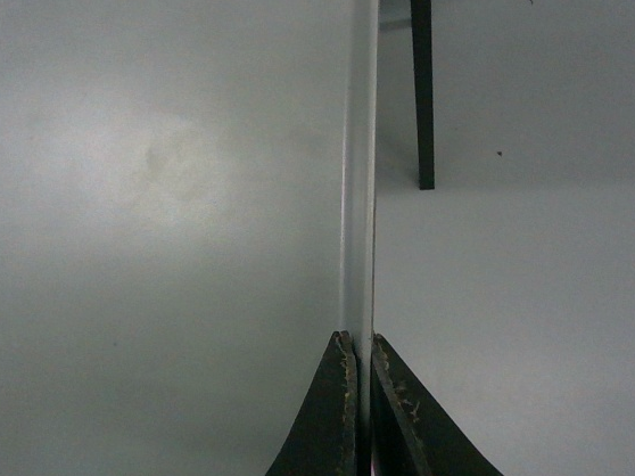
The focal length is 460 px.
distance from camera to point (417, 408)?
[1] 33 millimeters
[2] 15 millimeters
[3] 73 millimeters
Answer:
3
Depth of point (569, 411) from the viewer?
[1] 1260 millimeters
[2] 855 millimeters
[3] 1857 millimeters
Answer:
2
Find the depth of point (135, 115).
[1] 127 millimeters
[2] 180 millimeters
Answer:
1
